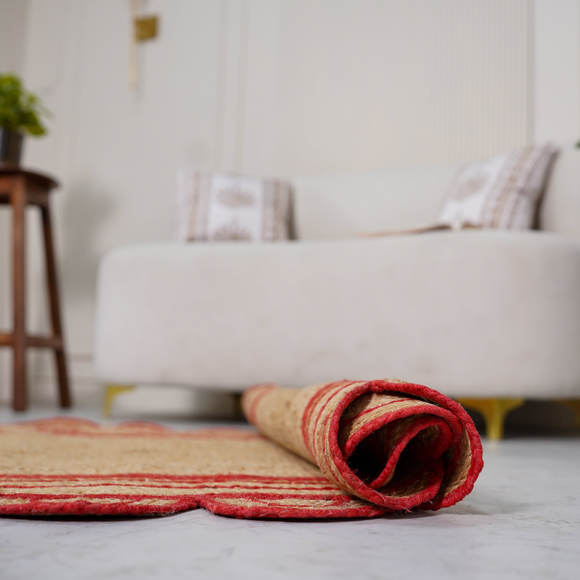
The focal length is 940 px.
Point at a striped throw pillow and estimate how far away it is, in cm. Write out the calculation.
Position in the image: (499, 191)
Opposite edges: (438, 223), (557, 151)
Size in pixels = √((557 - 438)² + (223 - 151)²) = 139 px
Physical size ≈ 38.3 cm
Depth = focal length · physical size / size in pixels = 940 · 38.3 / 139 = 259.0 cm
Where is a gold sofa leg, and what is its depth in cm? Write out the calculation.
Position in the image: (493, 412)
Opposite edges: (457, 401), (505, 416)
Size in pixels = √((505 - 457)² + (416 - 401)²) = 50 px
Physical size ≈ 12.1 cm
Depth = focal length · physical size / size in pixels = 940 · 12.1 / 50 = 227.5 cm
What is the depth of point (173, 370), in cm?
249.0
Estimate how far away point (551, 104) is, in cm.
305.2
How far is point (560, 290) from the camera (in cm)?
225.2
